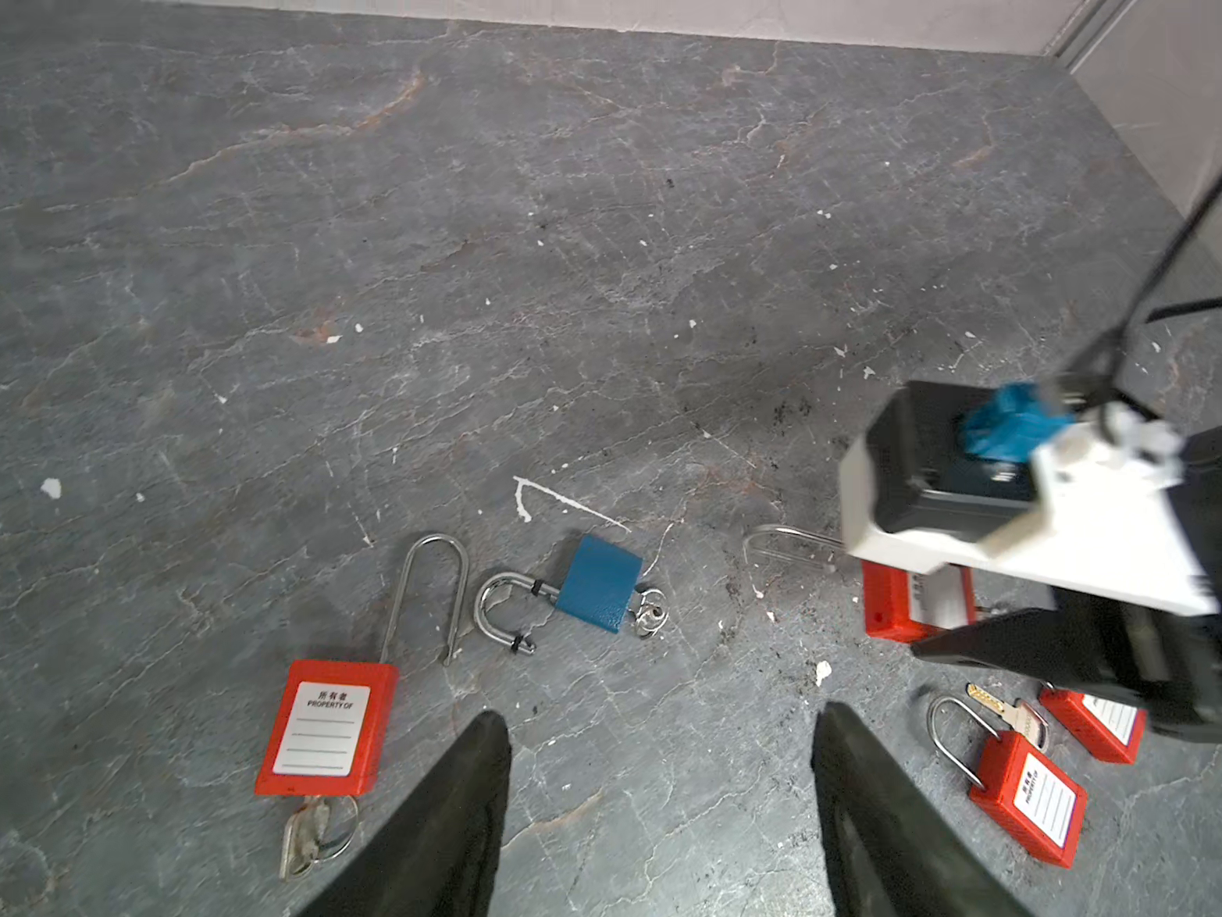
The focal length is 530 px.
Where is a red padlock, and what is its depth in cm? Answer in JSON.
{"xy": [1021, 792], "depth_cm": 26.7}
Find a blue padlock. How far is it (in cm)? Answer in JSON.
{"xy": [600, 594], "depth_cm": 26.2}
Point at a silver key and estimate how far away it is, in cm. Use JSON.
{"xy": [1021, 717], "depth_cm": 30.4}
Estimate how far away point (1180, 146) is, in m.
0.62
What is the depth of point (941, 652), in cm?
21.1
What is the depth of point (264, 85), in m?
0.35
